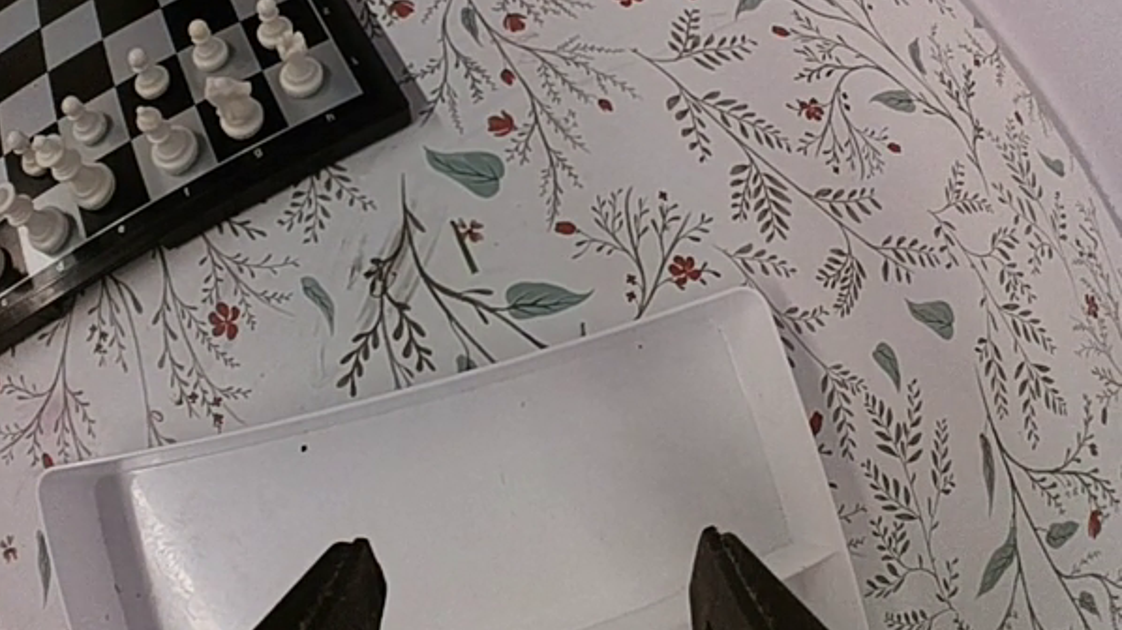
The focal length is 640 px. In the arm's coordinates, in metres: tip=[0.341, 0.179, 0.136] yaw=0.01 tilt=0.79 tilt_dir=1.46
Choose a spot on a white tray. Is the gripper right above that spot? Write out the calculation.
White tray: pixel (531, 495)
Where the gripper would land: (488, 512)
Offset right in the image ≈ 0.016 m
Offset up in the image ≈ 0.006 m
Image right, in the arm's axes = (cos(yaw), sin(yaw)) = (cos(0.01), sin(0.01)) = (1.000, 0.010)
Image up, in the arm's axes = (-sin(yaw), cos(yaw)) = (-0.010, 1.000)
Move = offset right * image right + offset up * image up = 0.016 * (1.000, 0.010) + 0.006 * (-0.010, 1.000) = (0.016, 0.006) m
Target = tip + move = (0.341, 0.179) + (0.016, 0.006) = (0.357, 0.185) m
Distance to move = sqrt(0.016^2 + 0.006^2) = 0.017 m
Lined up (within 0.02 m)? 0.017 < 0.02, so yes
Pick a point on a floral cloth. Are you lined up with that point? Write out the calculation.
Floral cloth: pixel (698, 79)
Where the gripper would land: (488, 512)
Offset right in the image ≈ 0.099 m
Offset up in the image ≈ 0.184 m
Image right, in the arm's axes = (cos(yaw), sin(yaw)) = (cos(0.01), sin(0.01)) = (1.000, 0.010)
Image up, in the arm's axes = (-sin(yaw), cos(yaw)) = (-0.010, 1.000)
Move = offset right * image right + offset up * image up = 0.099 * (1.000, 0.010) + 0.184 * (-0.010, 1.000) = (0.097, 0.185) m
Target = tip + move = (0.341, 0.179) + (0.097, 0.185) = (0.438, 0.364) m
Distance to move = sqrt(0.097^2 + 0.185^2) = 0.209 m
Lined up (within 0.02 m)? 0.209 >= 0.02, so no
